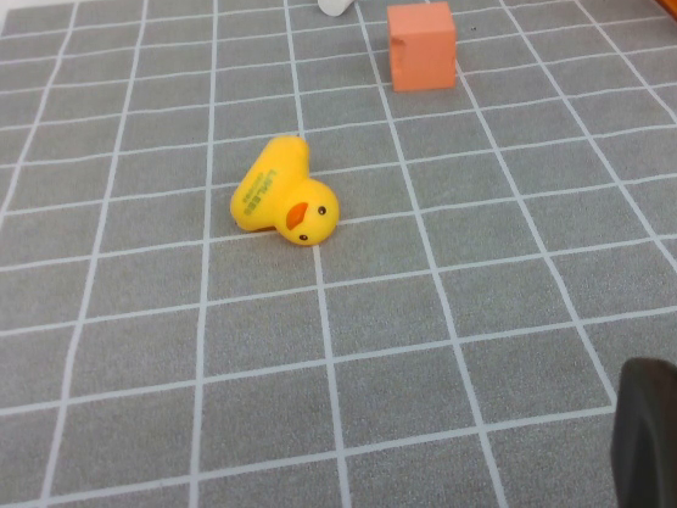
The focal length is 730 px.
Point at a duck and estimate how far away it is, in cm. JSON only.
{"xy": [277, 196], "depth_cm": 31.5}
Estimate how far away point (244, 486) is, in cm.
24.7
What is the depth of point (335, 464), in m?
0.251
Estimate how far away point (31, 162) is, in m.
0.398
